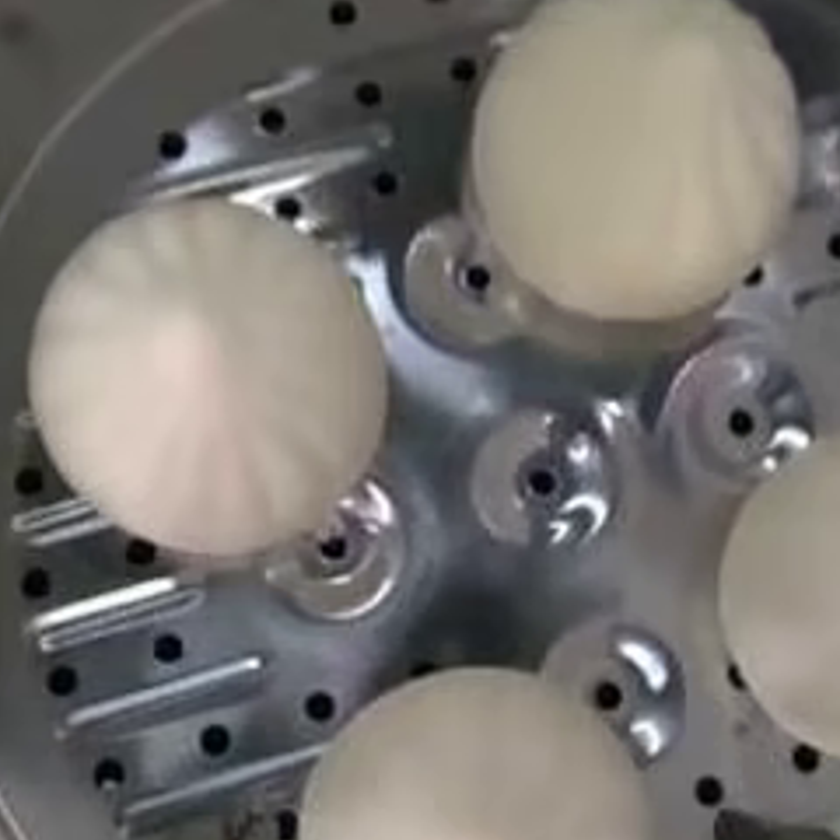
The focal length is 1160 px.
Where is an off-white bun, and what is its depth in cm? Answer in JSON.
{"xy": [204, 351], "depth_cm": 22.6}
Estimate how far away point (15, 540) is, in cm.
25.9
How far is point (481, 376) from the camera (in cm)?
27.3
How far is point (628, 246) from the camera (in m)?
0.24
